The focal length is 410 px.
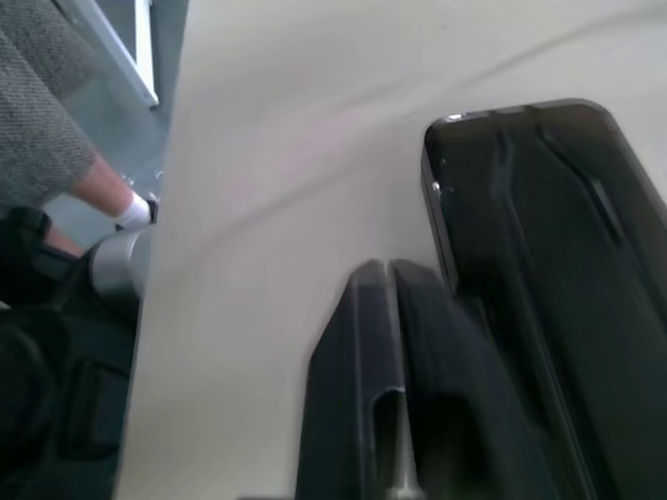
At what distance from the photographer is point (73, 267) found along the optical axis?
0.40 m

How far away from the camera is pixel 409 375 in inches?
2.40

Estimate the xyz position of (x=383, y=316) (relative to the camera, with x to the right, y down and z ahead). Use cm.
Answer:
(0.9, 1.1, 6.9)

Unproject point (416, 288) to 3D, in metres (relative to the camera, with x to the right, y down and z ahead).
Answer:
(0.016, 0.007, 0.074)

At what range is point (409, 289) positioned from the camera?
0.07 metres

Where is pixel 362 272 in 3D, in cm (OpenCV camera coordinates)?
(0.7, 0.5, 8.2)

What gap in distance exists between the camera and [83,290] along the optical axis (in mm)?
372

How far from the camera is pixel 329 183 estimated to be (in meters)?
0.19

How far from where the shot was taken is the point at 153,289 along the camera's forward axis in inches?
7.21

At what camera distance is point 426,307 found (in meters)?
0.07

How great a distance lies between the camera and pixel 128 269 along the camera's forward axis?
386mm

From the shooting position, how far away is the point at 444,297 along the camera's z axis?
0.07 meters
